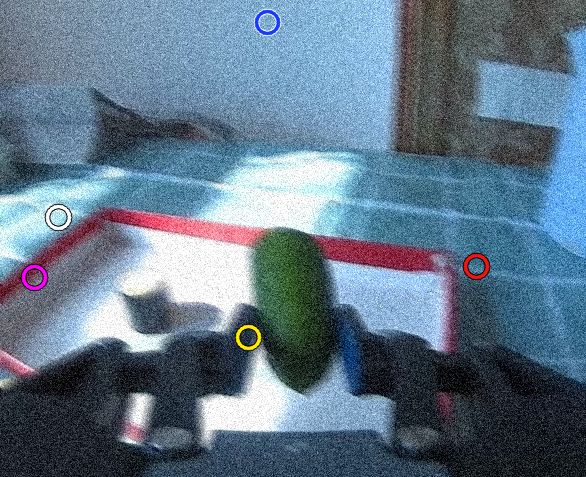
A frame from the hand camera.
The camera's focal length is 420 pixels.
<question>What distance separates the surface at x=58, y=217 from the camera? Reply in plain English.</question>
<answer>It's 0.44 m away.</answer>
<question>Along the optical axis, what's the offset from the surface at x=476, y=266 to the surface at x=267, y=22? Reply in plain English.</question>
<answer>The surface at x=267, y=22 is 0.33 m farther back.</answer>
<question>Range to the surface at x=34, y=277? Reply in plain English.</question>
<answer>That's 0.30 m.</answer>
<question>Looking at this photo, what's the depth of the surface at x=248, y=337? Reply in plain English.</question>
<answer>I'd estimate 0.12 m.</answer>
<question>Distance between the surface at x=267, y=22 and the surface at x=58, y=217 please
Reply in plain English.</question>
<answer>Straight line: 0.49 m.</answer>
